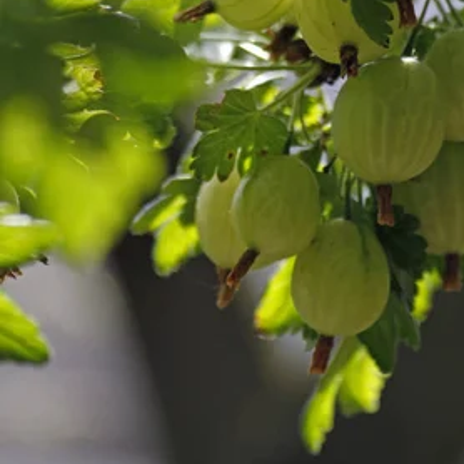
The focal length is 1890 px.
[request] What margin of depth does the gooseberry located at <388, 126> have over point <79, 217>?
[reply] 81 mm farther.
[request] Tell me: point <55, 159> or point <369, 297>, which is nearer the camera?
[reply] Point <55, 159>, it seems.
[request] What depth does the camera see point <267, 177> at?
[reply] 300 mm or so.
